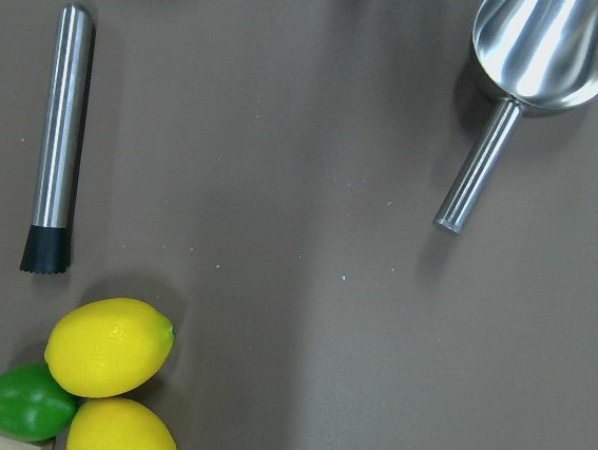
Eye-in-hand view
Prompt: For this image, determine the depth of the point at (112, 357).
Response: 329 millimetres.

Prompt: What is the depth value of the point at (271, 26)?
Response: 373 millimetres.

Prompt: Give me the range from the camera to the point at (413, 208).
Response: 364 millimetres.

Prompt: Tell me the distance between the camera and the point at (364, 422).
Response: 369 millimetres.

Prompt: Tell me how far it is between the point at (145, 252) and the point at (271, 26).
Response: 201 millimetres.

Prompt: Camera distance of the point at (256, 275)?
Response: 376 millimetres.

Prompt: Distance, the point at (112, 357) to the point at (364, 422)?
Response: 188 millimetres.

